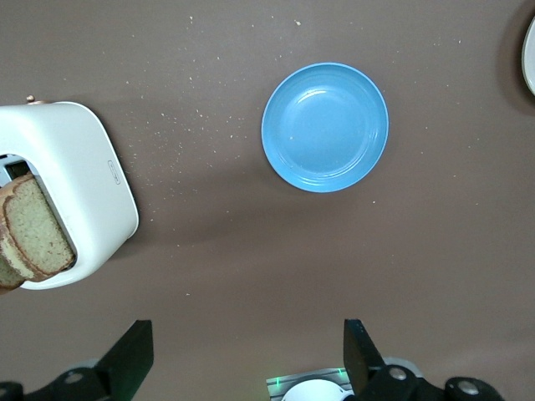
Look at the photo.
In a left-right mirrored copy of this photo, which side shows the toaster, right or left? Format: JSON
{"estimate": "right"}
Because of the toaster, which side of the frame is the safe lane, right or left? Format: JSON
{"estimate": "right"}
